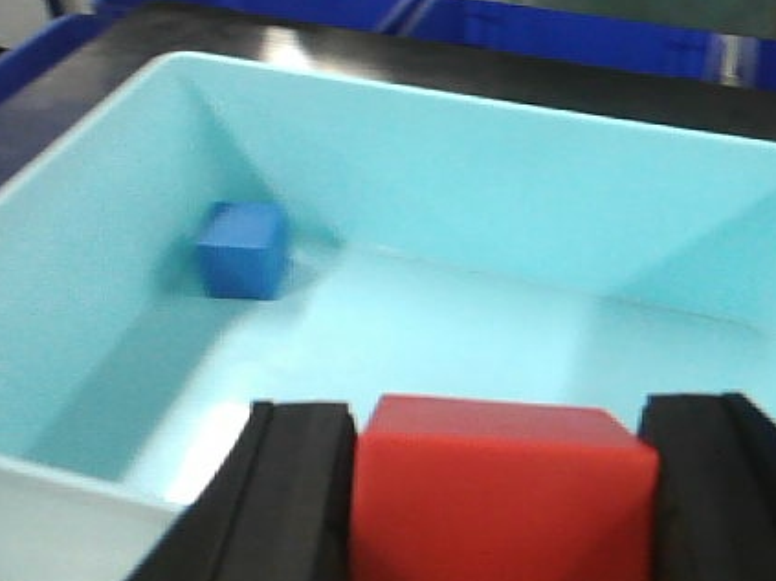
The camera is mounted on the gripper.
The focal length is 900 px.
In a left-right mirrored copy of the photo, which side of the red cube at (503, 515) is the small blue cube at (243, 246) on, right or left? right
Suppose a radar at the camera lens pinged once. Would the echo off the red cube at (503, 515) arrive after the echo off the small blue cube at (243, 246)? no
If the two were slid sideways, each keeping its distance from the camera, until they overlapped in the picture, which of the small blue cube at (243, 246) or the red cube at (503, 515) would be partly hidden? the small blue cube
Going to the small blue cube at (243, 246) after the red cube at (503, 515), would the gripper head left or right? left
